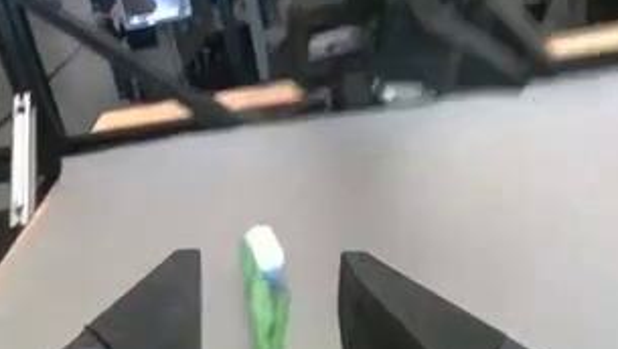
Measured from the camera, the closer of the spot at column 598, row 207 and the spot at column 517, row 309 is the spot at column 517, row 309.
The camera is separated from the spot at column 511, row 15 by 36.5cm.
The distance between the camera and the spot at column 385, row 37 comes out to 36.4cm.
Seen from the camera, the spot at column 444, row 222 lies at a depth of 53.9cm.
